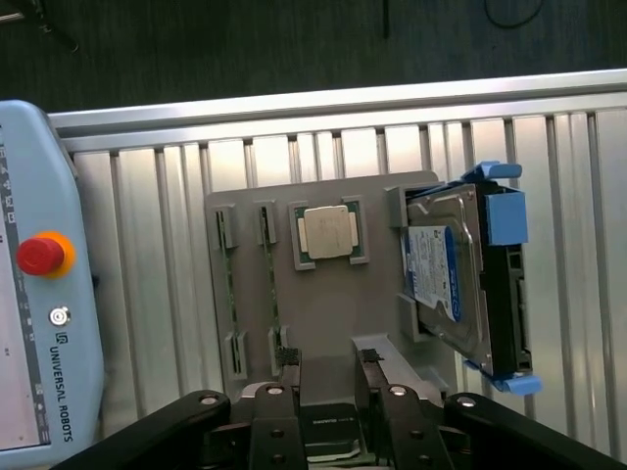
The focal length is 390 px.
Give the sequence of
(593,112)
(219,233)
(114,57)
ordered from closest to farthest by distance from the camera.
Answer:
(219,233) → (593,112) → (114,57)

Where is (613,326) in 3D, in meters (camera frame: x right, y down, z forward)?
(0.289, 0.084, 0.366)

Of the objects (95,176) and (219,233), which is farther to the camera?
(95,176)

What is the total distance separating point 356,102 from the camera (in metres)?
0.350

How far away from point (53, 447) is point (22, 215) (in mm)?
191

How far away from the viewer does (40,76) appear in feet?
3.859

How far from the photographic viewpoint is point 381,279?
34.5 cm

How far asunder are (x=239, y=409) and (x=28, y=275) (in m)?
0.288

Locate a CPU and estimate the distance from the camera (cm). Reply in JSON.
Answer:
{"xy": [329, 232], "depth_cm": 32.8}

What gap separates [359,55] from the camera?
47.90 inches

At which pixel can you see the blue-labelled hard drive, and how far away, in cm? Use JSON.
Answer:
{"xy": [451, 274], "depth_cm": 23.4}

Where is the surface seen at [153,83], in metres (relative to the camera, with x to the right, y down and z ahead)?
(-0.494, -0.483, 1.186)

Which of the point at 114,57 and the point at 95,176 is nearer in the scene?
the point at 95,176

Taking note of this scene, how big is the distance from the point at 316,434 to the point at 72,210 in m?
0.258

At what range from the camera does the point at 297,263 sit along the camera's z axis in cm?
33.1

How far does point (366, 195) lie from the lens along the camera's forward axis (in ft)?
1.129

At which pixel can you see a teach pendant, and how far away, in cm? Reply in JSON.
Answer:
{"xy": [40, 294], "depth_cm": 30.6}

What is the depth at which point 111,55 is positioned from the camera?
118.6 cm

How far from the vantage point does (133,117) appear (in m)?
0.343

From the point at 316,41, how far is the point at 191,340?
3.700ft
